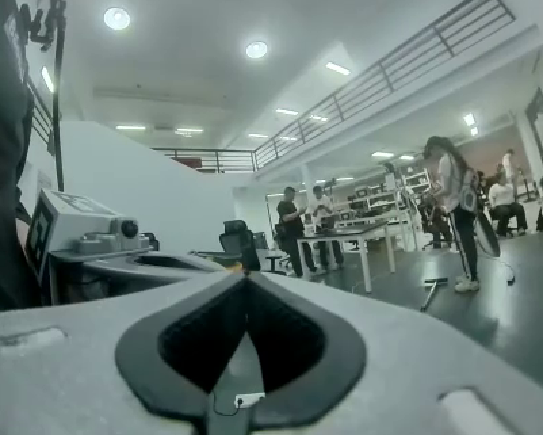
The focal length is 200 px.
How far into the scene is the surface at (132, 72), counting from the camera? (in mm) 4012 millimeters.
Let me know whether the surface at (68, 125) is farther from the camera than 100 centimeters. yes
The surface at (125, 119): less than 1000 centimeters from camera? yes
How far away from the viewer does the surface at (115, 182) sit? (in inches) 124.2 inches from the camera.
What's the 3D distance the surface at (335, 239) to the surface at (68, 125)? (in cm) roughly 509.6 centimeters
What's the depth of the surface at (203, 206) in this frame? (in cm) Somewhere near 437.8 centimeters.
